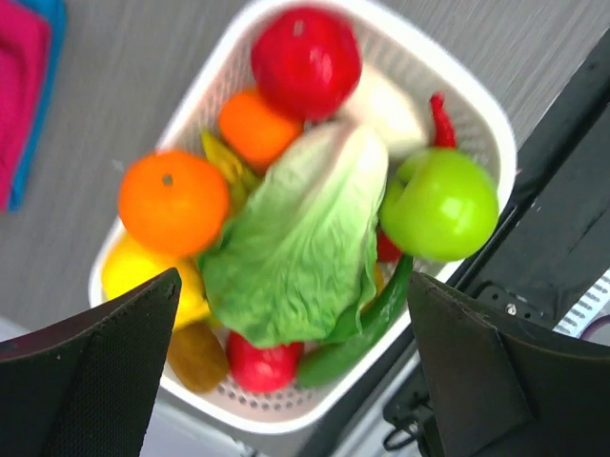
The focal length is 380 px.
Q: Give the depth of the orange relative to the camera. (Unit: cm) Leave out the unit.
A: 23.9
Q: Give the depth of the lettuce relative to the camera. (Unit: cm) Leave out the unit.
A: 25.0
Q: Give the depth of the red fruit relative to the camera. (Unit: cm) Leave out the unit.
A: 22.7
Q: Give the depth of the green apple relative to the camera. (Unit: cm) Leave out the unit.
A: 23.7
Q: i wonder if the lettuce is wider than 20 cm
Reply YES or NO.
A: NO
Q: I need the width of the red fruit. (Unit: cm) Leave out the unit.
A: 6.8
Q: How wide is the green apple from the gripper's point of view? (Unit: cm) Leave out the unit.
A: 7.5
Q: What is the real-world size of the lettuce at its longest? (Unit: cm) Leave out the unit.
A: 16.5
